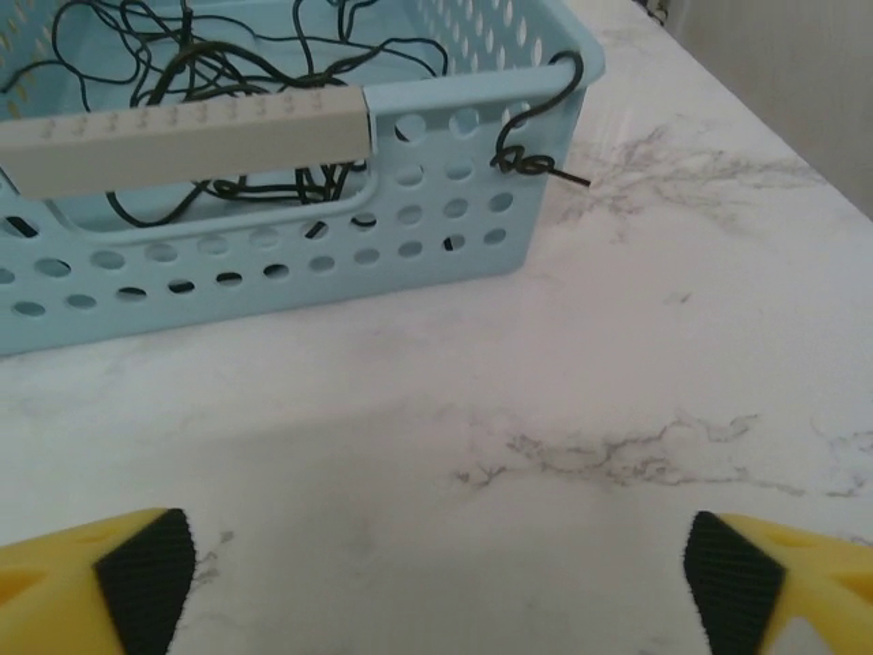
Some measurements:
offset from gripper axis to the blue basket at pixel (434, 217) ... left: 2 mm; up: 31 mm
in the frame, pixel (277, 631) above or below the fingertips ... below
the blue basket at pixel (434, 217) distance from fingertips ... 103 mm
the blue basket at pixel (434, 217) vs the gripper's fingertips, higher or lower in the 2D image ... higher
